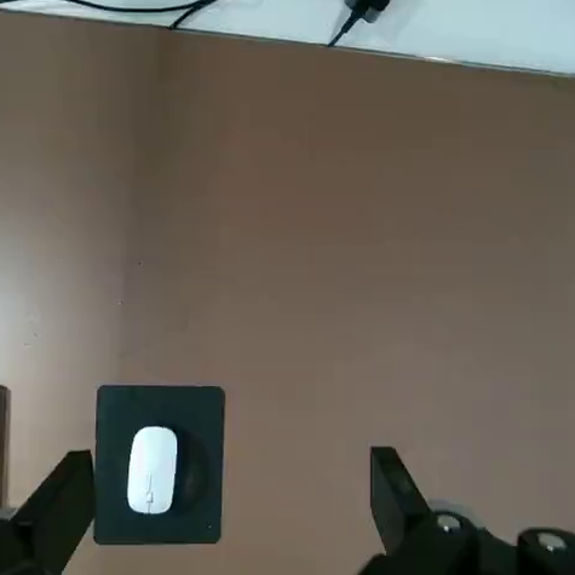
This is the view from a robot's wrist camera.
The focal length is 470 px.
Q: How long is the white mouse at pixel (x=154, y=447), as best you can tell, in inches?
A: 4.1 inches, roughly.
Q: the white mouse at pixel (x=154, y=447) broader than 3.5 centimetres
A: Yes
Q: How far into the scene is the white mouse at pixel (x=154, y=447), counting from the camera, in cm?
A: Depth: 58.6 centimetres.
